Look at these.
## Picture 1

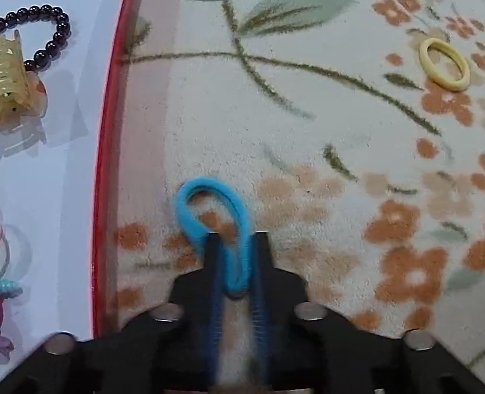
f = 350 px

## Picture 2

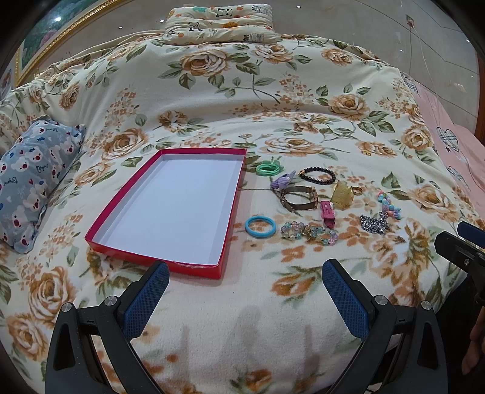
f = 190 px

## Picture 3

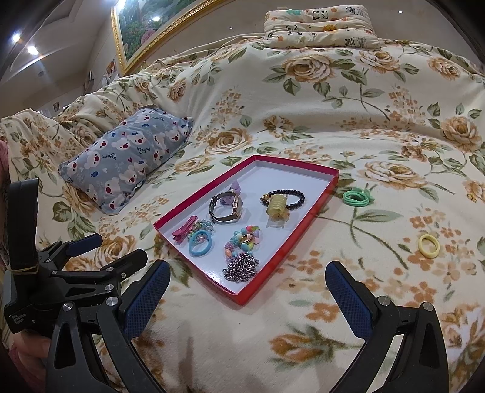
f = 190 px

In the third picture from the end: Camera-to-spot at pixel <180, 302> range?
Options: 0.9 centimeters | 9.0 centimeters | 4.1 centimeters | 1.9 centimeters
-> 9.0 centimeters
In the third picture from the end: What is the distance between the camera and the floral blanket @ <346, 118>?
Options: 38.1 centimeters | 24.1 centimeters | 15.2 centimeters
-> 15.2 centimeters
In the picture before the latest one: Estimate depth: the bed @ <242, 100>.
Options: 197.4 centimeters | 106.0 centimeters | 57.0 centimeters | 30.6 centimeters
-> 57.0 centimeters
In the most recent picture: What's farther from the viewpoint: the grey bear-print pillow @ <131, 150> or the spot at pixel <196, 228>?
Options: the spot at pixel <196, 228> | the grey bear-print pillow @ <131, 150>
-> the grey bear-print pillow @ <131, 150>
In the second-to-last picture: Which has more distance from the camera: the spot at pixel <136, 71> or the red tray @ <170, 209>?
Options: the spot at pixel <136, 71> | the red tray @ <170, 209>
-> the spot at pixel <136, 71>
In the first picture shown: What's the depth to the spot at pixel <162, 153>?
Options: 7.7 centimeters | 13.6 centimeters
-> 13.6 centimeters
